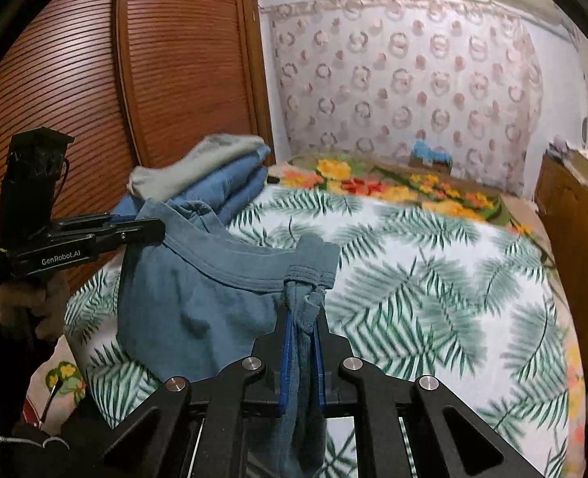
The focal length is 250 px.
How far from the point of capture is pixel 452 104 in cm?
141.1

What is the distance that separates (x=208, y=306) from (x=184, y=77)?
3.300 feet

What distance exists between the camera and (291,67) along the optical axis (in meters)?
1.813

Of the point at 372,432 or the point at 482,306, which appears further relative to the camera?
the point at 482,306

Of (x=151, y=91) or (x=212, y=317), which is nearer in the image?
(x=212, y=317)

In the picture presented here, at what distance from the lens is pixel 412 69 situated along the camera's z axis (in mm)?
1415

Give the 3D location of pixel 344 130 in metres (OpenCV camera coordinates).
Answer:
(0.412, -0.908, 1.956)

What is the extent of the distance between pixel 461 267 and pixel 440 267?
3.1 centimetres

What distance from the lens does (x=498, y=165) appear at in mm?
1413

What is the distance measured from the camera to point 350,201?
428 mm

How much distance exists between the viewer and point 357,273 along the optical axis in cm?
28.3

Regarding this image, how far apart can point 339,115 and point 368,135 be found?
0.286m

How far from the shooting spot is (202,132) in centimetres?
97.1

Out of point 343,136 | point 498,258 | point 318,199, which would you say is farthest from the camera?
point 343,136

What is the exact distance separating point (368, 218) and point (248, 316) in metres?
0.267

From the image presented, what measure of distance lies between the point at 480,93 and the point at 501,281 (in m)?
1.846

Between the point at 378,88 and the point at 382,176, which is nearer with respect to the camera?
the point at 382,176

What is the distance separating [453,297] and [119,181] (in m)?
0.919

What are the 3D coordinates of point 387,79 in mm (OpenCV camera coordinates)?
(687, -1215, 1549)

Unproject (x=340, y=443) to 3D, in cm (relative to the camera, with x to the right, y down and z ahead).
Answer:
(3.2, 14.4, 13.5)

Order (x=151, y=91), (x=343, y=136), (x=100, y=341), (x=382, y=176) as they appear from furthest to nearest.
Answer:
(x=343, y=136), (x=382, y=176), (x=151, y=91), (x=100, y=341)

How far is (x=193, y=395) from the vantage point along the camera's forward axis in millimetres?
64

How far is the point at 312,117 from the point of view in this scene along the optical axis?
202.3 cm
